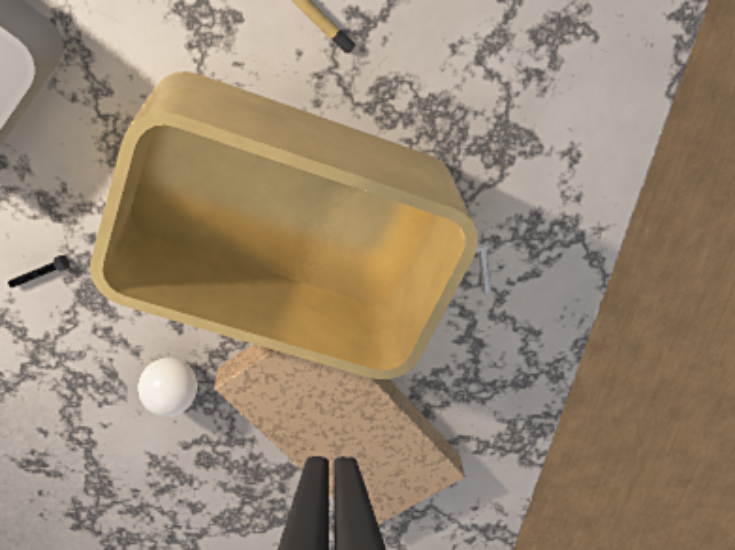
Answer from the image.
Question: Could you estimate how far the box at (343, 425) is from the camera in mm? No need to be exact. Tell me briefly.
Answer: It's 531 millimeters away.

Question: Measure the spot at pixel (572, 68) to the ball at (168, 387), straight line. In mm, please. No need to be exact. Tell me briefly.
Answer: Around 323 millimeters.

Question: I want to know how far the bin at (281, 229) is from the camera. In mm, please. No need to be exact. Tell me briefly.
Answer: I'd estimate 475 millimeters.

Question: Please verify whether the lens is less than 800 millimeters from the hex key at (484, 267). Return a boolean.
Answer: True

